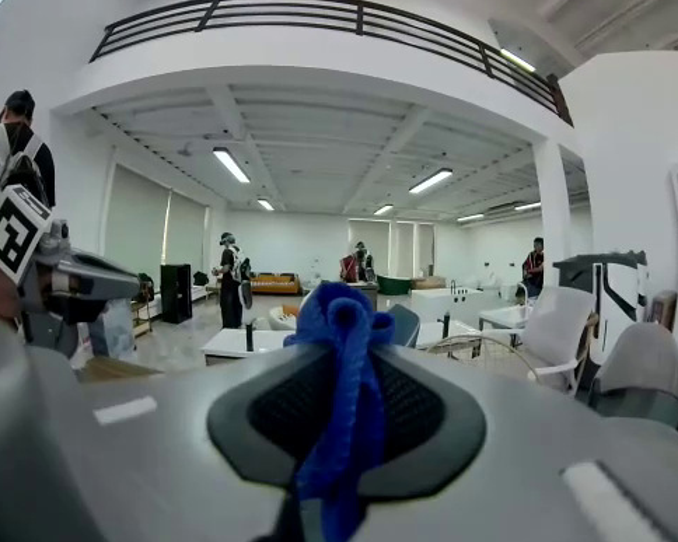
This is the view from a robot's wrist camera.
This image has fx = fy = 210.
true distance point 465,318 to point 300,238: 4.22 m
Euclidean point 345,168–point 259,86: 2.20 m
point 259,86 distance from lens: 1.43 m
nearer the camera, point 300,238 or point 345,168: Point 345,168
